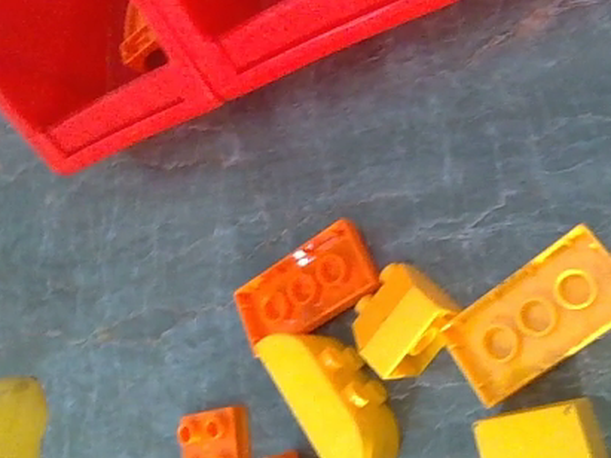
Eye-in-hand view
compared to the orange brick at (x=306, y=281), the small orange plate at (x=213, y=446) is more to the left in this shot.
Along the image's vertical axis, the small orange plate at (x=213, y=446) is displaced from the orange brick at (x=306, y=281) in this direction: down.
